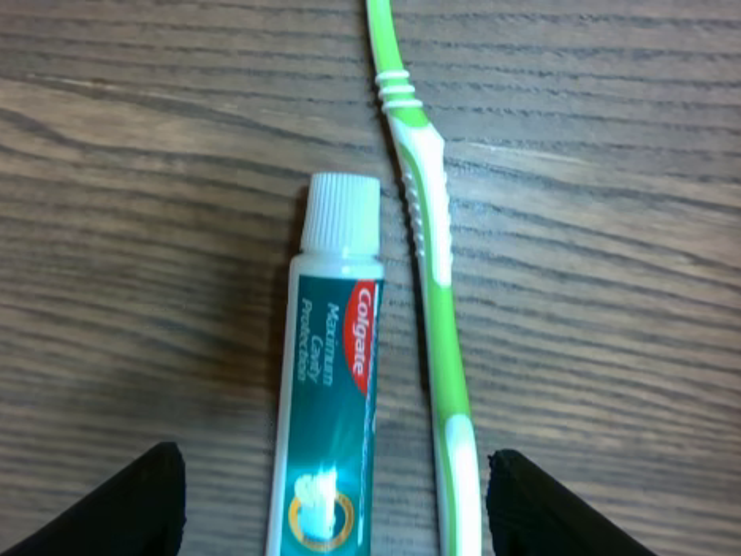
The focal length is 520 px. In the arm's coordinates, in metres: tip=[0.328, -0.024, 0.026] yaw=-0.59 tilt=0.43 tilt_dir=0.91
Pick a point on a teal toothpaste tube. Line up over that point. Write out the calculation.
Teal toothpaste tube: pixel (323, 480)
Spot straight below the gripper: (334, 443)
Offset right in the image ≈ -0.002 m
Offset up in the image ≈ -0.010 m
Image right, in the arm's axes = (cos(yaw), sin(yaw)) = (cos(-0.59), sin(-0.59)) = (0.831, -0.556)
Image up, in the arm's axes = (-sin(yaw), cos(yaw)) = (0.556, 0.831)
Move = offset right × image right + offset up × image up = -0.002 × (0.831, -0.556) + (-0.010) × (0.556, 0.831) = (-0.007, -0.007) m
Goal = tip + move = (0.328, -0.024) + (-0.007, -0.007) = (0.321, -0.031) m
Distance to move = √((-0.007)² + (-0.007)²) = 0.010 m
Lined up to begin with (within 0.02 m)? 0.010 < 0.02, so yes
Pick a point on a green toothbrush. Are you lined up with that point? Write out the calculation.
Green toothbrush: pixel (414, 133)
Spot straight below the gripper: (334, 443)
Offset right in the image ≈ 0.018 m
Offset up in the image ≈ 0.068 m
Image right, in the arm's axes = (cos(yaw), sin(yaw)) = (cos(-0.59), sin(-0.59)) = (0.831, -0.556)
Image up, in the arm's axes = (-sin(yaw), cos(yaw)) = (0.556, 0.831)
Move = offset right × image right + offset up × image up = 0.018 × (0.831, -0.556) + 0.068 × (0.556, 0.831) = (0.053, 0.046) m
Goal = tip + move = (0.328, -0.024) + (0.053, 0.046) = (0.381, 0.022) m
Distance to move = √(0.053² + 0.046²) = 0.070 m
Lined up (within 0.02 m)? 0.070 ≥ 0.02, so no
